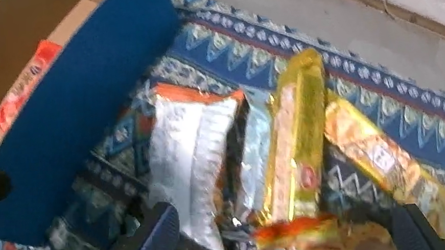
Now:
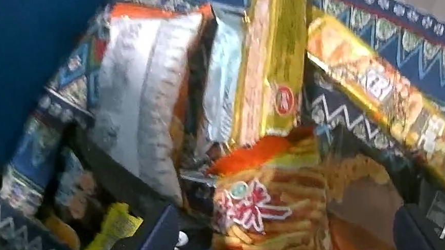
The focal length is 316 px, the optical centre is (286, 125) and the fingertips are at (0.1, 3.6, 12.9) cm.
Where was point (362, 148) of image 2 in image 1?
[369, 215]
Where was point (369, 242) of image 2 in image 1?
out of view
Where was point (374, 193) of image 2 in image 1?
[379, 249]
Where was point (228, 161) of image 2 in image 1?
[267, 230]
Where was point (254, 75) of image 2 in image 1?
[283, 157]
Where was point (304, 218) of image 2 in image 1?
out of view
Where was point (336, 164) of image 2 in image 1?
[349, 229]
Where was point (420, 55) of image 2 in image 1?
[419, 127]
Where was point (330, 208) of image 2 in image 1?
out of view
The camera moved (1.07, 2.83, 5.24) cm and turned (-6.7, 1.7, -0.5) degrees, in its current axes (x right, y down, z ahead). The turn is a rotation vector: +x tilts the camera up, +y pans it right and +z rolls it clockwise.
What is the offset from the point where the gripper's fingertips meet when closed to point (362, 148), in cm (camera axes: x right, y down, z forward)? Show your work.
Match in image 1: (369, 215)
Lens distortion: too large to triangulate
Depth ≈ 17.3 cm
Right of the camera = (x − centre x) × depth / focal length = (362 − 286) × 17.3 / 316 = 4.2 cm
Down from the camera = (y − centre y) × depth / focal length = (148 − 125) × 17.3 / 316 = 1.3 cm
Offset = (right, down, depth) − fingertips = (4.2, 1.3, 17.3) − (0.1, 3.6, 12.9) = (4.1, -2.3, 4.4) cm
Between the fingers? no
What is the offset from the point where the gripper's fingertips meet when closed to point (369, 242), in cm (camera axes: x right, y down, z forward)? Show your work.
Match in image 1: out of view, so can't triangulate
Depth ≈ 15.9 cm
Right of the camera ≈ 4.5 cm
Down from the camera ≈ 6.3 cm
Offset = (right, down, depth) − fingertips = (4.5, 6.3, 15.9) − (0.1, 3.6, 12.9) = (4.4, 2.7, 3.0) cm
Between the fingers? no
